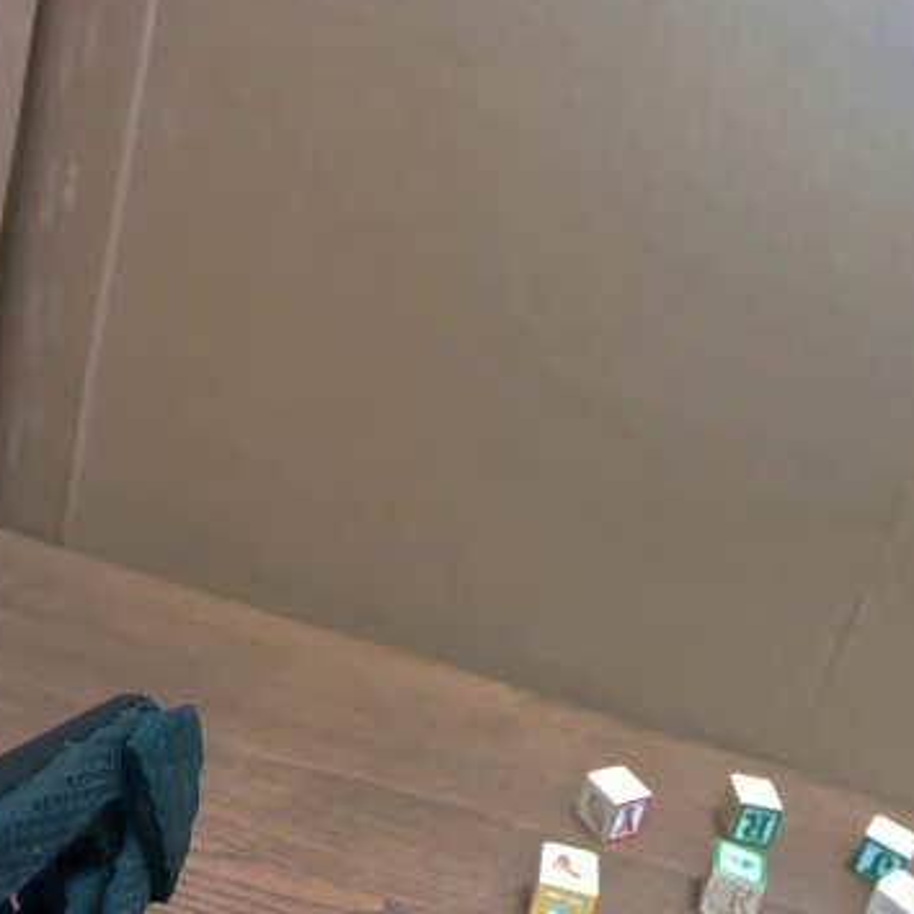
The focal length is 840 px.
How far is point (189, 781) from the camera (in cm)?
9.6
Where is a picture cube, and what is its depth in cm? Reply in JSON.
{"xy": [613, 806], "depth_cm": 50.5}
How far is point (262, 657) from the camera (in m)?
0.609
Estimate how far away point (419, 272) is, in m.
0.634
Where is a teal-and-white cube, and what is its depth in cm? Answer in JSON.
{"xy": [886, 848], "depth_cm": 53.4}
